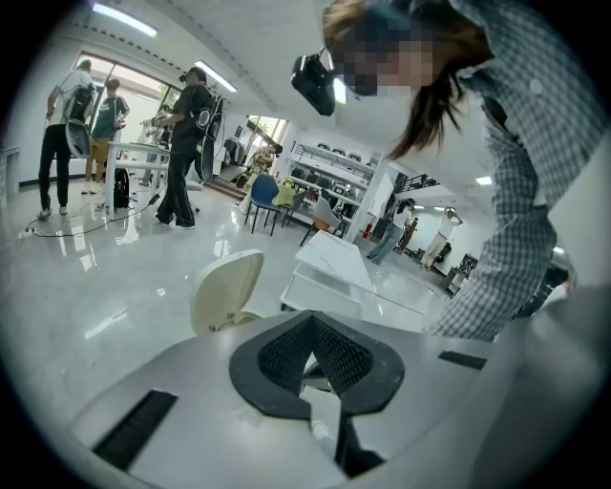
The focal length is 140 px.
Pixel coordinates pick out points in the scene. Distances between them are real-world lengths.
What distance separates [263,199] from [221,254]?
1172 mm

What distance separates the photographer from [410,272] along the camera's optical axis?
3462mm

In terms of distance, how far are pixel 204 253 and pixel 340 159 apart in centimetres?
325.0

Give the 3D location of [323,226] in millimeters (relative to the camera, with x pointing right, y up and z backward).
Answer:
(178, 213, -1836)

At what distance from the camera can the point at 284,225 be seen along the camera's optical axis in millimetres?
2877

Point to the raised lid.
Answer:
(228, 288)

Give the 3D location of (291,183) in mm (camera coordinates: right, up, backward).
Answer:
(-370, 1248, -2876)

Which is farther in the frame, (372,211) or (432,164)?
(372,211)

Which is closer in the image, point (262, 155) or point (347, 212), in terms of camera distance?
point (262, 155)

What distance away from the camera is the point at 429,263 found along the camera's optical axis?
11.354ft

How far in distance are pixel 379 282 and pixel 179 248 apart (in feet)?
8.297

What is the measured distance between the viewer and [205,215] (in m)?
1.844

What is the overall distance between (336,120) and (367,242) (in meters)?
3.249

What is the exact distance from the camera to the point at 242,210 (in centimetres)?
262.1

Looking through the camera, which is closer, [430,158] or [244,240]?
[244,240]

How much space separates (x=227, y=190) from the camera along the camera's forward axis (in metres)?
3.582

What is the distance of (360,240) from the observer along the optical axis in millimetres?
3764

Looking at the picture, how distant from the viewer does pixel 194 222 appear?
1409 millimetres
